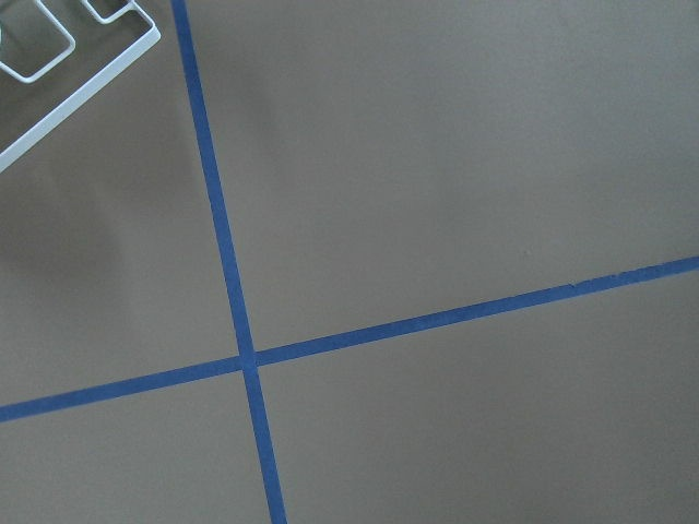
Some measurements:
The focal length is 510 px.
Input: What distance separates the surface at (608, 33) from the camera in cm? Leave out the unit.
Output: 35.6
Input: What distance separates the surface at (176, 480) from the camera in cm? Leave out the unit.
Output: 30.8
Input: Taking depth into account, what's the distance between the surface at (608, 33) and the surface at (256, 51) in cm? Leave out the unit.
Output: 24.6
